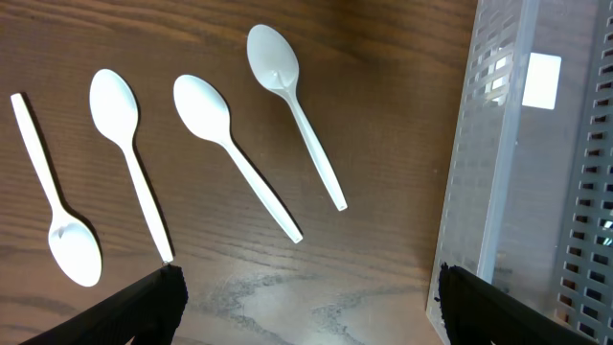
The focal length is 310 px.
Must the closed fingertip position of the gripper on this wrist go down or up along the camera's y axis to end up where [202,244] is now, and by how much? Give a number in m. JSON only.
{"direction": "down", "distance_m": 0.026}

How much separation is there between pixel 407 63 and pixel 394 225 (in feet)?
0.45

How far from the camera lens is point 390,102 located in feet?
0.85

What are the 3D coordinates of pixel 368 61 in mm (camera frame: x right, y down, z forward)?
(49, -93, 260)

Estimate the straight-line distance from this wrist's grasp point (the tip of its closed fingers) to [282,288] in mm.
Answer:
181

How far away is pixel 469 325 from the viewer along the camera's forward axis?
8.0 cm

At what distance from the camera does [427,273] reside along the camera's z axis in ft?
0.87

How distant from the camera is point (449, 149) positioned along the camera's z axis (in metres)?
0.26

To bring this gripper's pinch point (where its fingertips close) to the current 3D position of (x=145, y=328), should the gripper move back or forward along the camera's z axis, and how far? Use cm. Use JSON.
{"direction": "back", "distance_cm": 1.7}

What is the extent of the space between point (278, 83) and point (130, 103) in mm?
123

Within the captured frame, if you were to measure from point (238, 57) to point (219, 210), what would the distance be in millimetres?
128

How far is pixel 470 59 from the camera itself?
0.26 metres

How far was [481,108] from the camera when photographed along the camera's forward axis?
21.8 centimetres

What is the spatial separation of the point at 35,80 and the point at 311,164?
239 mm

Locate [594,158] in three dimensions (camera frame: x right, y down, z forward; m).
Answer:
(0.229, -0.012, 0.247)

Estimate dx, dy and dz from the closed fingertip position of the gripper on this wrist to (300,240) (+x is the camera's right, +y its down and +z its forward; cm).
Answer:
(-0.7, 2.2, 16.7)

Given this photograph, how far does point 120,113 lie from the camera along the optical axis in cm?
25.5

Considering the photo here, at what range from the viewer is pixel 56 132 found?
25.6 cm

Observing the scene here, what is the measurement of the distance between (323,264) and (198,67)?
19.4cm

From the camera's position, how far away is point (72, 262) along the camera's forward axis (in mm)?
257

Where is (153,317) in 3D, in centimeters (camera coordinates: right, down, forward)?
(-4.0, 3.8, 8.0)

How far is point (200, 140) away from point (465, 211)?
211mm
